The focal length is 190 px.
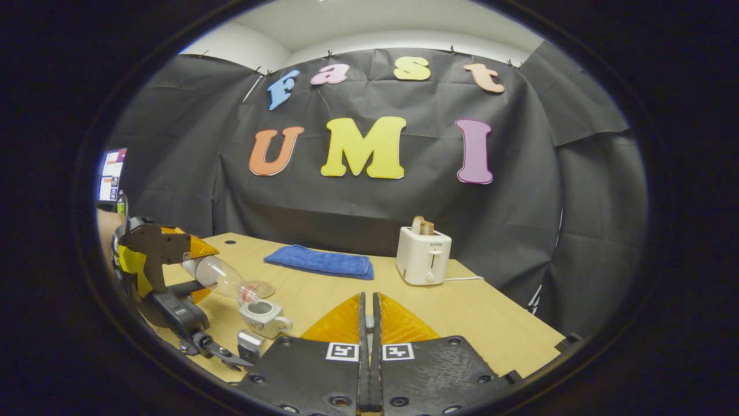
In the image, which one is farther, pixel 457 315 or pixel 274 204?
pixel 274 204

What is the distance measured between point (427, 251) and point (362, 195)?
38.2cm

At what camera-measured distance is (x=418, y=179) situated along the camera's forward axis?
696 millimetres

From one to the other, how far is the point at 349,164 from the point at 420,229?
0.42 m

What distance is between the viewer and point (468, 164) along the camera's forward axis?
62.1 cm

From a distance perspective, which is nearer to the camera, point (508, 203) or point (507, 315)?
point (507, 315)

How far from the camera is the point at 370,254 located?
2.541ft

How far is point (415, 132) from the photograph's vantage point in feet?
2.29

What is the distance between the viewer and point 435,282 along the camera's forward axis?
1.612 feet

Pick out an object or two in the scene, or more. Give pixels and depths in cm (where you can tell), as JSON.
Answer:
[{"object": "blue towel", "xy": [321, 260], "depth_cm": 60.9}, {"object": "bottle", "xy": [222, 278]}, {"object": "white toaster", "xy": [423, 257], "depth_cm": 48.6}, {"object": "screen", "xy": [112, 173]}, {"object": "wooden table", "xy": [462, 311], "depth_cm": 33.8}, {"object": "teapot", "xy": [263, 315], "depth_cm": 19.8}]

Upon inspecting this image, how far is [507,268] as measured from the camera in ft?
1.91

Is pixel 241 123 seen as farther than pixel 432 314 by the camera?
Yes

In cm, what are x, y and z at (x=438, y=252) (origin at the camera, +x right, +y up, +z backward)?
(18.2, -12.6, -47.0)

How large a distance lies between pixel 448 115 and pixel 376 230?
642mm

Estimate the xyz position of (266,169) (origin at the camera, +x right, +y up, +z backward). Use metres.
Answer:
(-0.535, 0.247, -0.824)

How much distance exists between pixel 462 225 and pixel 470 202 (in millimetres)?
109

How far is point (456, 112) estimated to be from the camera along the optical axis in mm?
637

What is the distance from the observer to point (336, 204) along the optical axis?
29.90 inches
